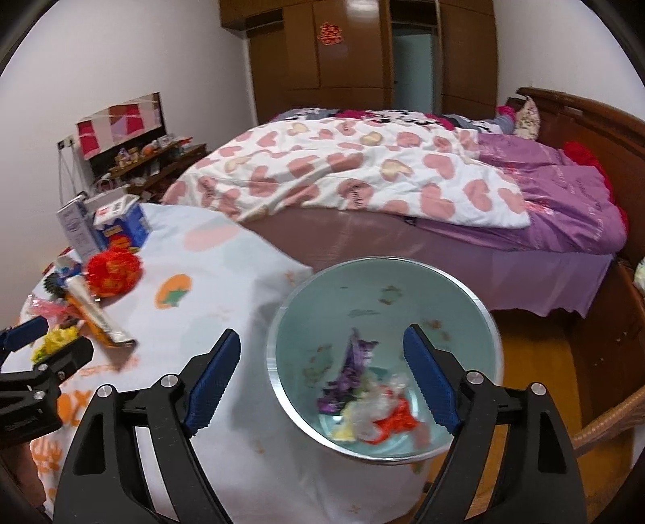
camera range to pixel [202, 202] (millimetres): 842
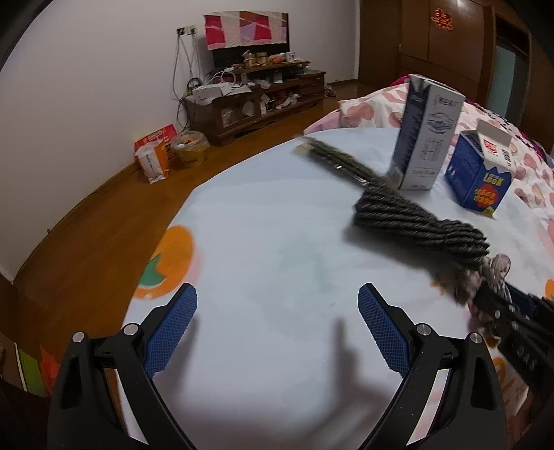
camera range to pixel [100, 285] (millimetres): 811
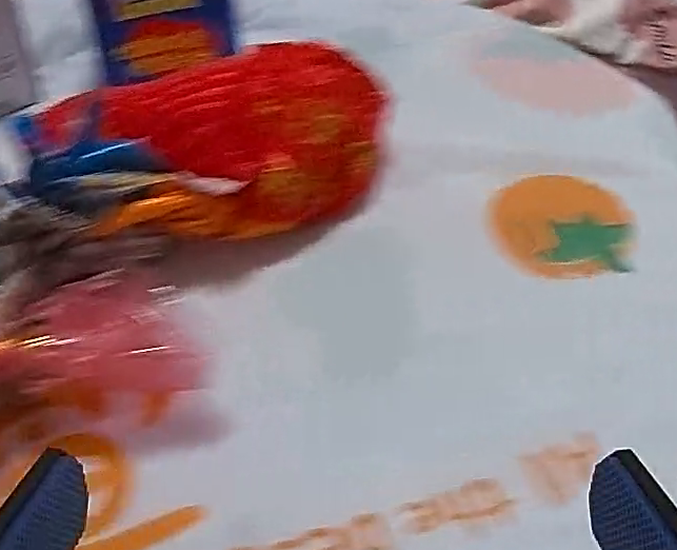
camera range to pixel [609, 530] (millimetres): 101
